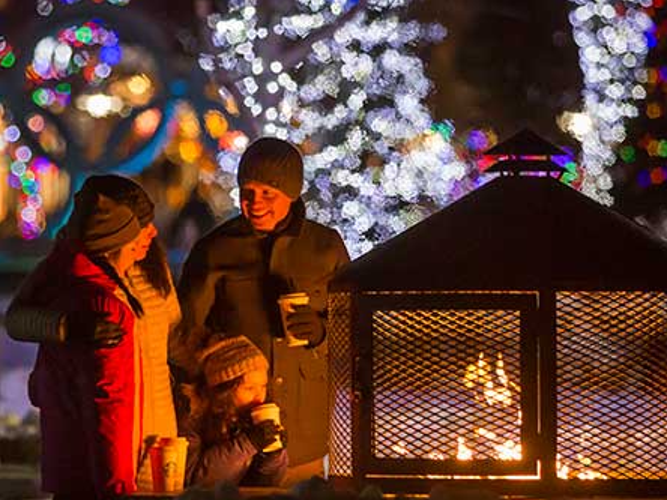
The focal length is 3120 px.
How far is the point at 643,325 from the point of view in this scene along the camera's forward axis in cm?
940

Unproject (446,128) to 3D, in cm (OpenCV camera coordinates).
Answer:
(112, -120, 3090)

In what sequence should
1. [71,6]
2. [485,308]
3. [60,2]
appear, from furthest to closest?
[60,2] > [71,6] > [485,308]

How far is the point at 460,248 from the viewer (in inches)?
367

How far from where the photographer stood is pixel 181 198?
54.8 meters

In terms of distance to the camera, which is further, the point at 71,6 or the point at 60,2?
the point at 60,2

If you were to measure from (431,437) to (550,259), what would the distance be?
64 cm

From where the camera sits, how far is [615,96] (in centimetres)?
2917

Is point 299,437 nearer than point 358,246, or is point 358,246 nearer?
point 299,437

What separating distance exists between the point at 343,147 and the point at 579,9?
3.54 meters

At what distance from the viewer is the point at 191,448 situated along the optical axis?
11.0 m

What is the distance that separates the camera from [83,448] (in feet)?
32.6

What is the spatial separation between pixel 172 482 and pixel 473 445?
4.14ft

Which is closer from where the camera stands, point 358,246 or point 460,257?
point 460,257

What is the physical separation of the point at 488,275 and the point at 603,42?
795 inches

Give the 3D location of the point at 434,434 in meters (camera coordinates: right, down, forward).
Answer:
(0.30, 0.55, 9.32)

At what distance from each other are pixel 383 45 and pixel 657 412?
18.2 meters

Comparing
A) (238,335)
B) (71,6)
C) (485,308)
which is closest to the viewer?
(485,308)

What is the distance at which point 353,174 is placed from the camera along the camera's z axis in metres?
25.4

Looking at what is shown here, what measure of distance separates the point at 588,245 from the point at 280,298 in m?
1.94

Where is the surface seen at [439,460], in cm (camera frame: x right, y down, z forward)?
(31, 62, 927)

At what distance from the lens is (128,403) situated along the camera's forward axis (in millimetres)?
9919

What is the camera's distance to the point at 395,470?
367 inches
